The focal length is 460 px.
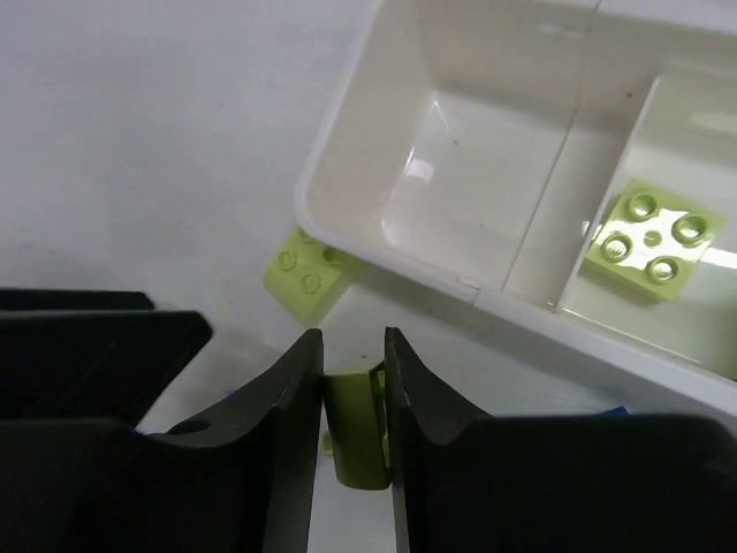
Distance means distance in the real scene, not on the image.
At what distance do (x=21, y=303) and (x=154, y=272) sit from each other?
8.4 cm

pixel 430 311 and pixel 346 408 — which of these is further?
pixel 430 311

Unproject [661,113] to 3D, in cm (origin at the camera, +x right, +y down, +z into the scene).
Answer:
(10.1, -5.8, 15.6)

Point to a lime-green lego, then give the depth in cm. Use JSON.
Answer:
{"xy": [355, 421], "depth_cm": 12.7}

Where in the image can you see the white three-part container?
(380, 248)

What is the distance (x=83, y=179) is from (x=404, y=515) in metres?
0.307

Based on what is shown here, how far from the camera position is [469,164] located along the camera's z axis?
201 mm

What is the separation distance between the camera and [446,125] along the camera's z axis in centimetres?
20.6

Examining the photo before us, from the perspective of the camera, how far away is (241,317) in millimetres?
238

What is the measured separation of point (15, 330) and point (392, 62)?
154 mm

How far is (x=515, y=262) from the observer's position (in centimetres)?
18.9

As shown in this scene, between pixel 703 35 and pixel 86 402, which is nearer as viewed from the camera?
pixel 703 35

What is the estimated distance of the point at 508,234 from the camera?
0.631 ft

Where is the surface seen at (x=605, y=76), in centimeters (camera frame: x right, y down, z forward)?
(8.0, -6.9, 15.4)

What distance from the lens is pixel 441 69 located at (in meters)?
0.191

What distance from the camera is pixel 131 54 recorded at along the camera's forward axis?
0.936 ft

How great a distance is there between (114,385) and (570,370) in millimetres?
168

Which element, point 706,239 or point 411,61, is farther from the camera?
point 411,61

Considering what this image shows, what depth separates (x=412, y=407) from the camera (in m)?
0.083
